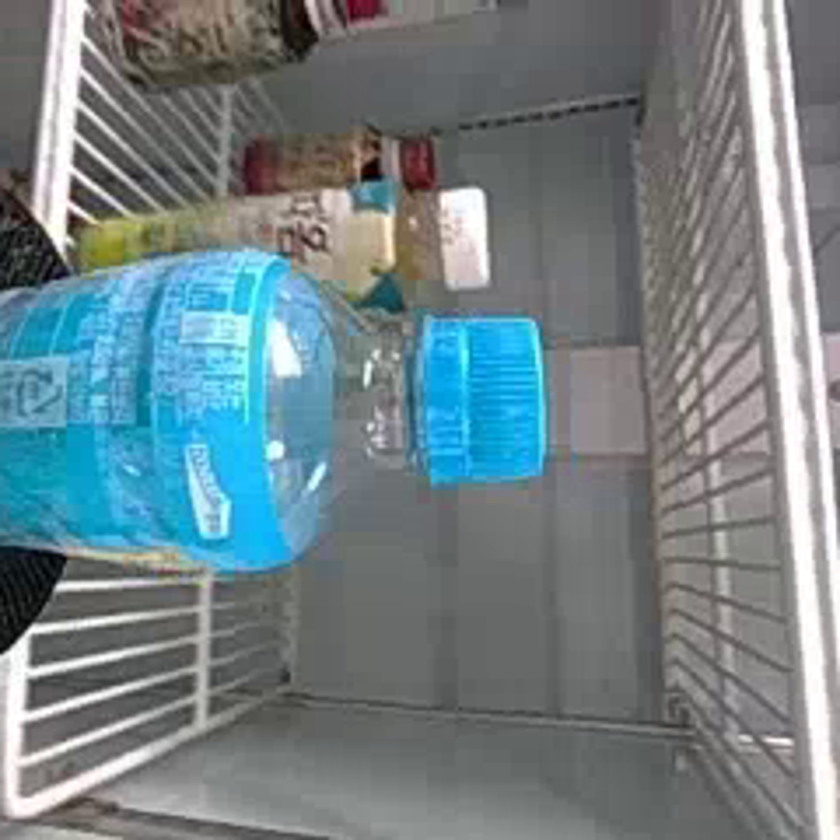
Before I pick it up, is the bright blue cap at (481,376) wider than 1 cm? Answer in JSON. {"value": true}
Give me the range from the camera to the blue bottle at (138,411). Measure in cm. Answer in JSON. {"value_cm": 12.6}
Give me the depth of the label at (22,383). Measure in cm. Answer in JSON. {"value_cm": 13.4}
